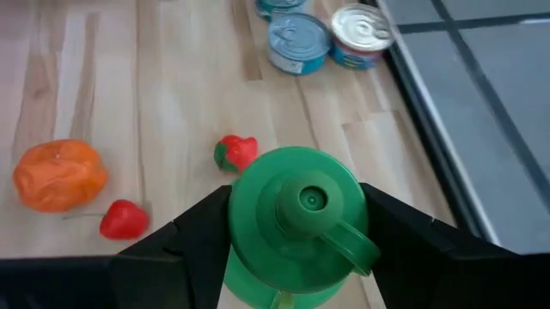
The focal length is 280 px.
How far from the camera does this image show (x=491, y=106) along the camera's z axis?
146.2 cm

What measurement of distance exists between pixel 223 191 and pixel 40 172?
25.1cm

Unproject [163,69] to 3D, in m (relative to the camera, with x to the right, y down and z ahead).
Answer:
(-0.151, -0.114, 0.381)

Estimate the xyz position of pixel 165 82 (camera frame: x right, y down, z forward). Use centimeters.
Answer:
(-14.5, -9.3, 37.3)

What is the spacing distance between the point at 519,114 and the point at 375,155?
161.5 centimetres

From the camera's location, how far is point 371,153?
35.2cm

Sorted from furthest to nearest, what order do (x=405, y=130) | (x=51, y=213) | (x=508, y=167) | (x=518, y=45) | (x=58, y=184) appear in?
(x=518, y=45) > (x=508, y=167) > (x=405, y=130) > (x=51, y=213) > (x=58, y=184)

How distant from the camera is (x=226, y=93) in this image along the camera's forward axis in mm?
373

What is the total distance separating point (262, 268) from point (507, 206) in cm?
157.9

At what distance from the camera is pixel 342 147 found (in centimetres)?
35.3

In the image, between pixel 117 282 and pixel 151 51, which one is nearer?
pixel 117 282

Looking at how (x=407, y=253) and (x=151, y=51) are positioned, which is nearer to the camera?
(x=407, y=253)

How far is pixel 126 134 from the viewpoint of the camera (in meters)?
0.340

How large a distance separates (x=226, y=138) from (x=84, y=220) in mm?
176

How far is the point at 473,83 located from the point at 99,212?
182.3 cm

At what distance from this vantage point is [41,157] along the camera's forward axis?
0.854 feet

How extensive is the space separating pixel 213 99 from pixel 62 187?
19.0cm

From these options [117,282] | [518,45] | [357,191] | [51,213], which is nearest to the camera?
[117,282]

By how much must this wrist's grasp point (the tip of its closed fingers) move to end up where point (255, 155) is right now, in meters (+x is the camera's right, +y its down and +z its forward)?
(-0.031, -0.015, 0.204)

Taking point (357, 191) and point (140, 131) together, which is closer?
point (357, 191)

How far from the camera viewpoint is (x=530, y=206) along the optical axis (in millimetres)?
1252

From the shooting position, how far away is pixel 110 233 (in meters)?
0.270

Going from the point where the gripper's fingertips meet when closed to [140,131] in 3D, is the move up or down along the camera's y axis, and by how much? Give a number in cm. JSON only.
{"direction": "up", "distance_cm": 4.4}

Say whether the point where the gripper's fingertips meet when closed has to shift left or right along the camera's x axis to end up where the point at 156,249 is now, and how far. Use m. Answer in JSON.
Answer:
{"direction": "left", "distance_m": 0.036}

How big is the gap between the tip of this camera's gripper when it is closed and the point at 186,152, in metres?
0.256

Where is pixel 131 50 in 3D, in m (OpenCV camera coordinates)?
(-0.200, -0.144, 0.390)

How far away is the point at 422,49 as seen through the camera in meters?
1.591
